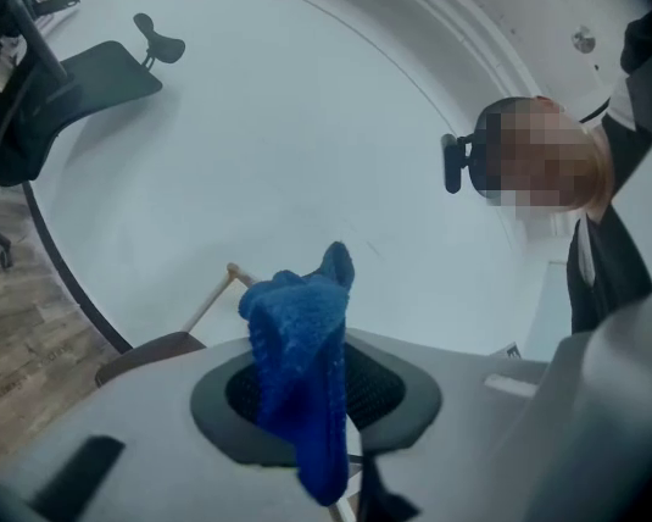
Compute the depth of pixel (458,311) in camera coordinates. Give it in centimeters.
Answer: Approx. 107.7 centimeters
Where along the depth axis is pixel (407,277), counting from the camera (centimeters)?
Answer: Approx. 89.0 centimeters
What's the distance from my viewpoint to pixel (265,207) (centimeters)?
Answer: Approx. 64.1 centimeters
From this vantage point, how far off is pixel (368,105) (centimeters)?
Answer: Approx. 76.2 centimeters
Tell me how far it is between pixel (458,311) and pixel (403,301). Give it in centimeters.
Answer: Approx. 52.9 centimeters
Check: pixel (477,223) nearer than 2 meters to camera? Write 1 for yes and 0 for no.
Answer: 1
